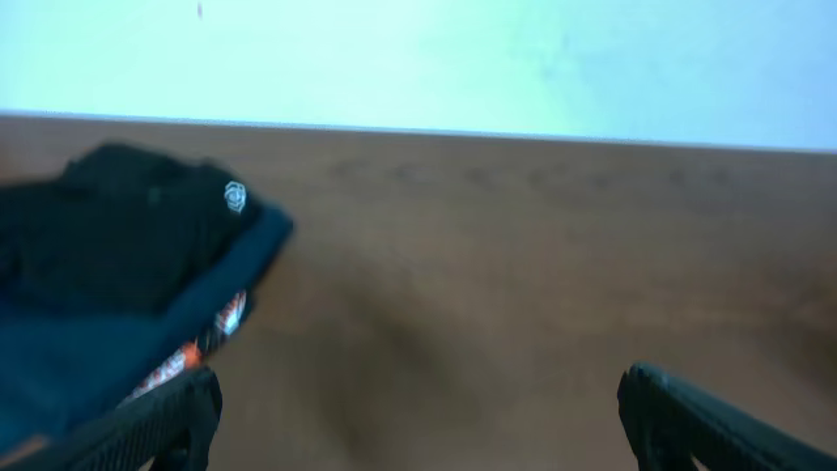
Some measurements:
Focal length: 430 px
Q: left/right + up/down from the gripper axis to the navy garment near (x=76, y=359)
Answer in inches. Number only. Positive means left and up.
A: [10.0, -5.7]
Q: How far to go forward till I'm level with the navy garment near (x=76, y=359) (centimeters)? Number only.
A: 16.5
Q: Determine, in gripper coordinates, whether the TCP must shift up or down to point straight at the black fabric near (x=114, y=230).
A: down
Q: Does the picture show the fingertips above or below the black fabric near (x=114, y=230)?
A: below
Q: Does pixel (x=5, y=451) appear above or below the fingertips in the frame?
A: below
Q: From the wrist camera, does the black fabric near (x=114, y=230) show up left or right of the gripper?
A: left
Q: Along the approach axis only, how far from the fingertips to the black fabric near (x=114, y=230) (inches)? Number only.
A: 9.2
